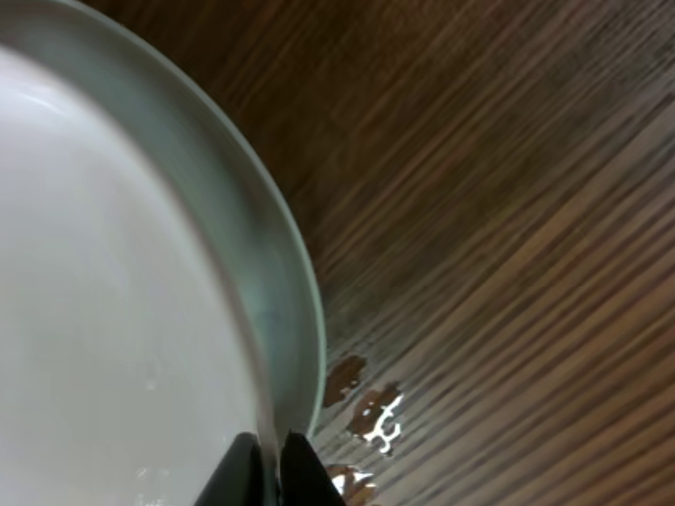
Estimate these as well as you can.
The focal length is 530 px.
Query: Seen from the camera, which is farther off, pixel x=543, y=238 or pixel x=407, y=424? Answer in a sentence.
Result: Comparing how far pixel x=543, y=238 and pixel x=407, y=424 are from the camera, the farther is pixel x=407, y=424.
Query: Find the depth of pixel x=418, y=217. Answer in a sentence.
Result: The range from the camera to pixel x=418, y=217 is 143 mm.
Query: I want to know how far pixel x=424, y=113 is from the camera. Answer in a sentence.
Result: From the lens, pixel x=424, y=113 is about 134 mm away.
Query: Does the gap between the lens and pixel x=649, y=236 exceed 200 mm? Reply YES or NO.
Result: NO.
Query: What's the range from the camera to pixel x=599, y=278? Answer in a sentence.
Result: Pixel x=599, y=278 lies at roughly 147 mm from the camera.
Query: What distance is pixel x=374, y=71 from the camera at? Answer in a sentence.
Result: The camera depth at pixel x=374, y=71 is 131 mm.
